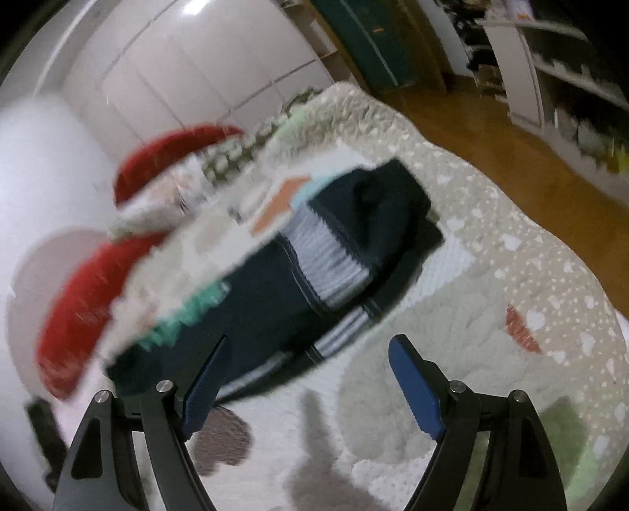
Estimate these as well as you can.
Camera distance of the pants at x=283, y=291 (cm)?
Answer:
Depth: 17.8 centimetres.
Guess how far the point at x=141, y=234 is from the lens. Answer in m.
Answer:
0.685 metres.
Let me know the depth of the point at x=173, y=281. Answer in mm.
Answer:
Maybe 410 millimetres.
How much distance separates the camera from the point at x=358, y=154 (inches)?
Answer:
11.2 inches.
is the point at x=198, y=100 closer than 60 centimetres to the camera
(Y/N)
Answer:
N
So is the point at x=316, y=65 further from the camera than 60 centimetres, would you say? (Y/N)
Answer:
Y
